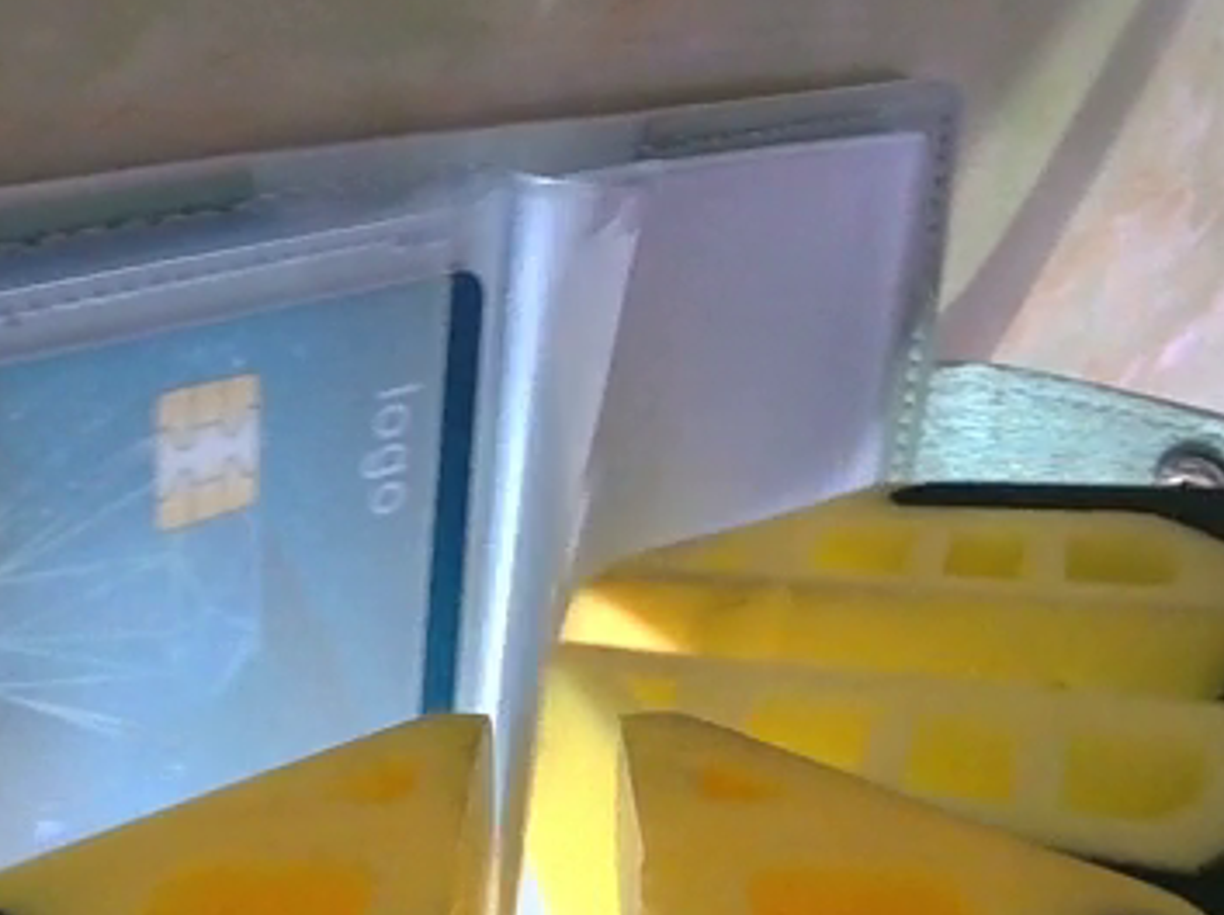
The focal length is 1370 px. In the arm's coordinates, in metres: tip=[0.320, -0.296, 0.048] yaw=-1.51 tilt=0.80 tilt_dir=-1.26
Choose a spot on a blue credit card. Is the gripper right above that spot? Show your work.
Blue credit card: pixel (126, 542)
Going straight down, the gripper lands at: (340, 557)
Gap right in the image ~ -0.018 m
Gap up in the image ~ 0.009 m
Image right, in the arm's axes = (cos(yaw), sin(yaw)) = (cos(-1.51), sin(-1.51)) = (0.061, -0.998)
Image up, in the arm's axes = (-sin(yaw), cos(yaw)) = (0.998, 0.061)
Move = gap right * image right + gap up * image up = -0.018 * (0.061, -0.998) + 0.009 * (0.998, 0.061) = (0.008, 0.019) m
Target = tip + move = (0.320, -0.296) + (0.008, 0.019) = (0.328, -0.277) m
Length of the move = sqrt(0.008**2 + 0.019**2) = 0.021 m
Lined up (within 0.02 m)? 0.021 >= 0.02, so no
